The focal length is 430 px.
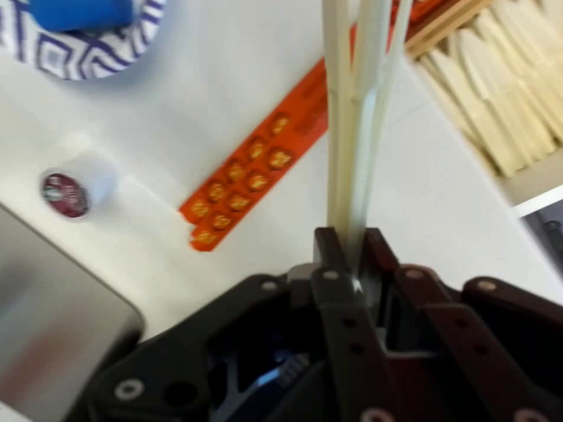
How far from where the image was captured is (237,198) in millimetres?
350

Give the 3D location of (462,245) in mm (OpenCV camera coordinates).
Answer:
(142, 27, 344)

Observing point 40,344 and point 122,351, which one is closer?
point 40,344

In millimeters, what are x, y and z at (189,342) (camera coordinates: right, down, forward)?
(-21, 30, 96)

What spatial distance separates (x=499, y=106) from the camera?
1.243 ft

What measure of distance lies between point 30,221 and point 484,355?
438 mm

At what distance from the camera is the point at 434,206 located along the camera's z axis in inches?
13.01

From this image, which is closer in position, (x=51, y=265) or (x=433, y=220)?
(x=433, y=220)

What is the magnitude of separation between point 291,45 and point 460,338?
0.785 ft

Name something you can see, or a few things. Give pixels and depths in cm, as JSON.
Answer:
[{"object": "red packets", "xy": [258, 166], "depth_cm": 33.1}]

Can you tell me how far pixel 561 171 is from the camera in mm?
379

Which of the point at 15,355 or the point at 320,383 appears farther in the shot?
the point at 15,355

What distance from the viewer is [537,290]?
1.155ft

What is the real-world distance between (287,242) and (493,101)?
214 millimetres

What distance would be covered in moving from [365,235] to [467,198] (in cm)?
19.1

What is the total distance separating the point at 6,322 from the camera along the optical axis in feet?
1.150

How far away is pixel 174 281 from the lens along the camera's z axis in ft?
1.403

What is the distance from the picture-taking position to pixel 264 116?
319mm
